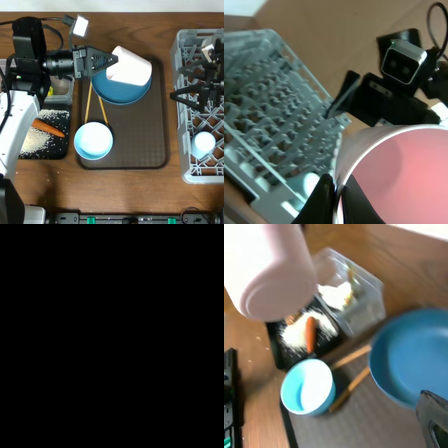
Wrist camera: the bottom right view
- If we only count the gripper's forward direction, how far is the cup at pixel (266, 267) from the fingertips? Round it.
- Around 2 in to go.
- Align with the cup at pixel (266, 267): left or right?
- Left, I think.
